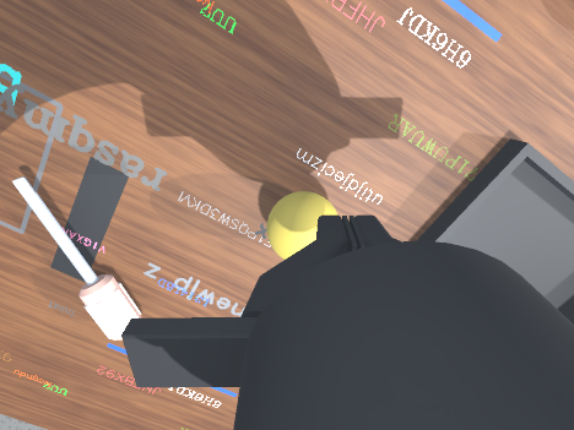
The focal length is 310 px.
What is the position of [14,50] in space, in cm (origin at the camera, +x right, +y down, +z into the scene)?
(-13.5, -8.2, 15.6)

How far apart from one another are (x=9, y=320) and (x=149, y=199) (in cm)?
14.2

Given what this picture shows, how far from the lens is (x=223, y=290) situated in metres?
0.211

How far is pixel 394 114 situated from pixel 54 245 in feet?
0.714

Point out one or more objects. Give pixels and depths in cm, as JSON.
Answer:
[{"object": "tray", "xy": [545, 230], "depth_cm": 18.7}, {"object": "screwdriver", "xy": [97, 289], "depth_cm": 18.9}, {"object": "ball", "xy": [296, 222], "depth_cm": 15.0}]

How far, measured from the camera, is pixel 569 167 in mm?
174

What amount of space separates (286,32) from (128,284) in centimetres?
18.1

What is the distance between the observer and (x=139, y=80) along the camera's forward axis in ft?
0.525

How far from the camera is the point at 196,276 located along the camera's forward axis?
0.206m

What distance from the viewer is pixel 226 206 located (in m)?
0.187

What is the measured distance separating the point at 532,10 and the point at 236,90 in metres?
0.149

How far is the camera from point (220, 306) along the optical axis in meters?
0.216

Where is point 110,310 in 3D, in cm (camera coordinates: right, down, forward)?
(-10.6, 5.8, 19.4)

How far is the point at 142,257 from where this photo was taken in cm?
20.1

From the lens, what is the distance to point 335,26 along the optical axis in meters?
0.149
